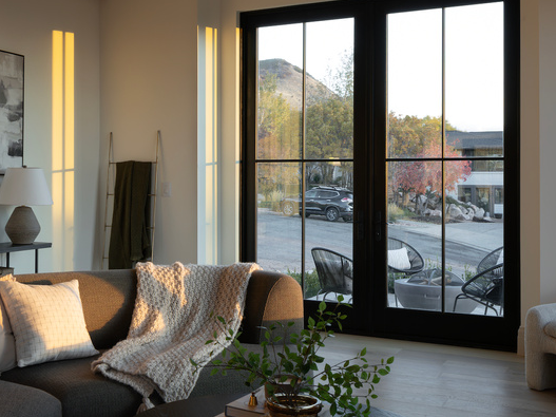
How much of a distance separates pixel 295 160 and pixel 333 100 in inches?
22.0

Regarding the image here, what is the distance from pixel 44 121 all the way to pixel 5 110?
451 millimetres

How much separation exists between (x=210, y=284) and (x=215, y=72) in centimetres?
294

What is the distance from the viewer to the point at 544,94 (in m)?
4.80

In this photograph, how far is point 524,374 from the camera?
15.1ft

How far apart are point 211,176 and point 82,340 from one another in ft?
10.1

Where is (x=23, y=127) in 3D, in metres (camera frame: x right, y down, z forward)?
(-1.91, -0.61, 5.23)

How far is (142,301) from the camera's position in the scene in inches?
132

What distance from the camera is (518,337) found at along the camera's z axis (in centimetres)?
514

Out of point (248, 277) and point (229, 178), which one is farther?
point (229, 178)

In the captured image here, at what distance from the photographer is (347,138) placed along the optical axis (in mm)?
5718

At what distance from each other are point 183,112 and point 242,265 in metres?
2.51

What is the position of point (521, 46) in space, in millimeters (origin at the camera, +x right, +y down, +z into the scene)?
(1621, -1087, 5139)

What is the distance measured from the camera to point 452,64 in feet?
17.8

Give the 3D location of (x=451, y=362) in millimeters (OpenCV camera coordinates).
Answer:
(1117, 1010, 4907)

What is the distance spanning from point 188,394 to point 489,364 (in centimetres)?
270

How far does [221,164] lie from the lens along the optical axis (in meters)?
6.05

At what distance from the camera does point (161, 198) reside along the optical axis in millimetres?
5879

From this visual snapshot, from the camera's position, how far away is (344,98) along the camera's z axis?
573 cm

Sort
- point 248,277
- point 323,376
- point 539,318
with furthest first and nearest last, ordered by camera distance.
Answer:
1. point 539,318
2. point 248,277
3. point 323,376

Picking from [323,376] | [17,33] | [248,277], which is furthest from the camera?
[17,33]

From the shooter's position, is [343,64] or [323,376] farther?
[343,64]

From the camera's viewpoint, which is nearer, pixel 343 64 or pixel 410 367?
pixel 410 367
